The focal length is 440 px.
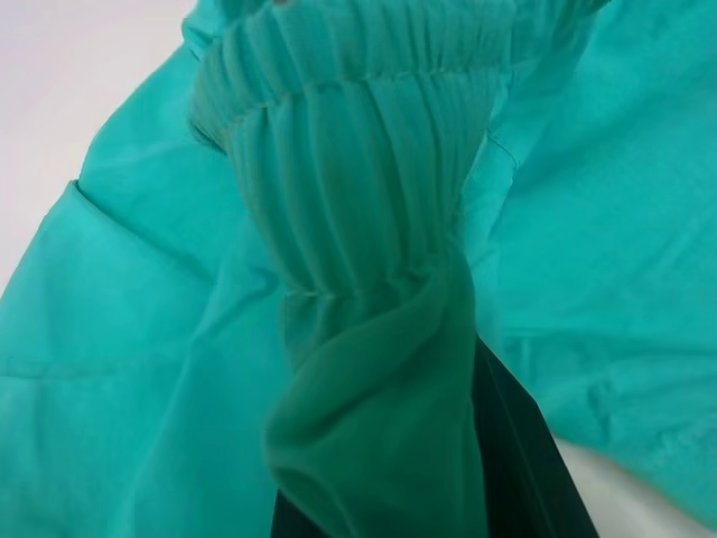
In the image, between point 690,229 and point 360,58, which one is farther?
point 690,229

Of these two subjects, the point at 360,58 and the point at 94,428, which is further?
the point at 94,428

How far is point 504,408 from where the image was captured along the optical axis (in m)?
0.06

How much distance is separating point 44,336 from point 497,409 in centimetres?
11.8

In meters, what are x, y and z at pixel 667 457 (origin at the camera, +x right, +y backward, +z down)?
(0.097, -0.138, 0.059)

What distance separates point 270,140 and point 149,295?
0.07 m

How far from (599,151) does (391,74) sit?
0.09m

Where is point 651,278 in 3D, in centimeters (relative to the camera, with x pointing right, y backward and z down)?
(8.9, -13.4, 0.2)

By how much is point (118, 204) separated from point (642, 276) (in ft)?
0.52

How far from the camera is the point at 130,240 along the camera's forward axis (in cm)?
12.2

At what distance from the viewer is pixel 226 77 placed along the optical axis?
0.212ft

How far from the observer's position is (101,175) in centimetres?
12.3

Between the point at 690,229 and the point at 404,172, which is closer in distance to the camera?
the point at 404,172

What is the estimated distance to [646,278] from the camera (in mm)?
135

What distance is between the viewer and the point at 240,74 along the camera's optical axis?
63 mm

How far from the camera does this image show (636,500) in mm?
140

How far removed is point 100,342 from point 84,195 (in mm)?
42

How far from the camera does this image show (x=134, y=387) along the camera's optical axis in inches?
4.55

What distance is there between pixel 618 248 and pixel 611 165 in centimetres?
2.6

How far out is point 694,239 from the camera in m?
0.13

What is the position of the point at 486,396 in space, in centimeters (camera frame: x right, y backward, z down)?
(1.9, -6.6, 1.8)
